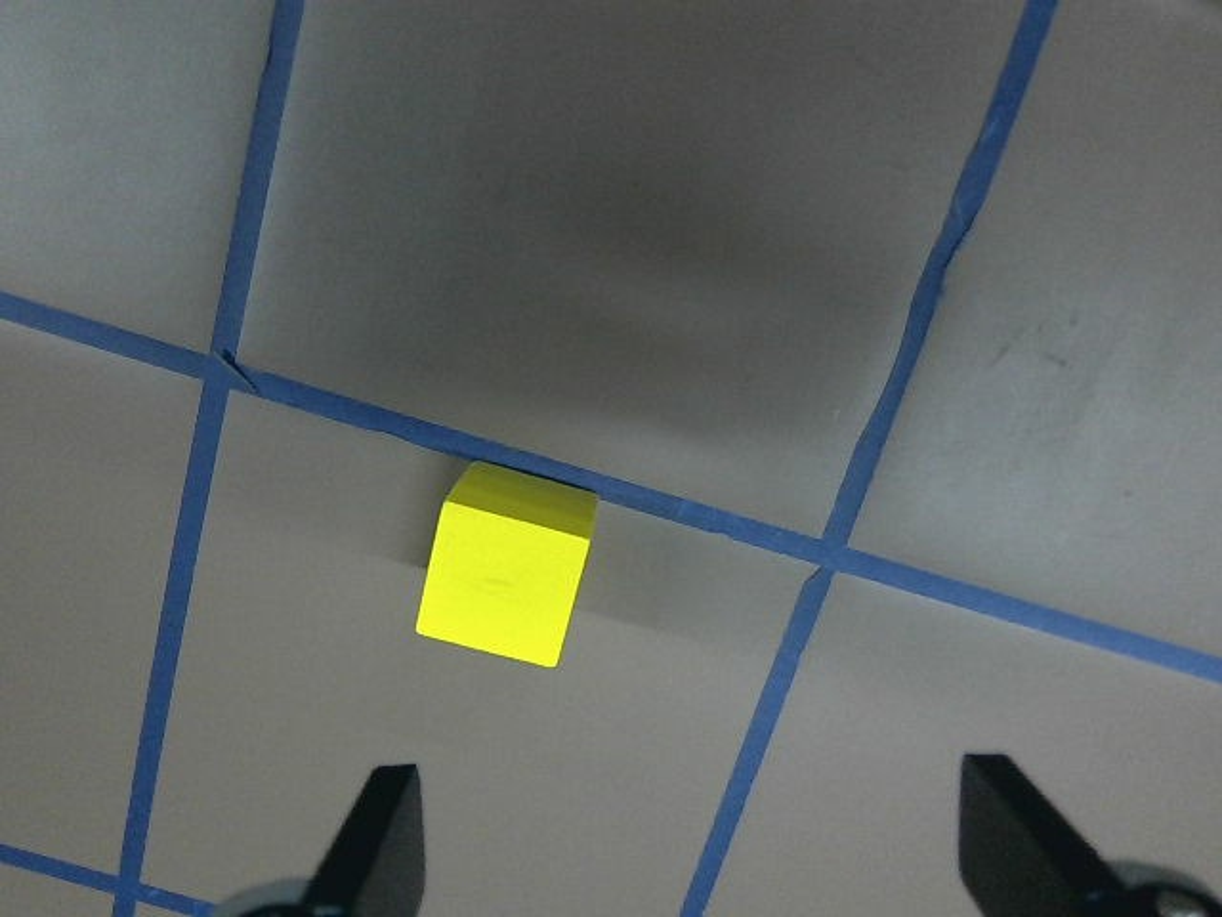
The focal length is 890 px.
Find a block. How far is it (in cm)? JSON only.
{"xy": [510, 543], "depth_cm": 27.3}
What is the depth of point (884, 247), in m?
0.297
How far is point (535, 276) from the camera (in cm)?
30.4
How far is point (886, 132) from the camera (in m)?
0.289
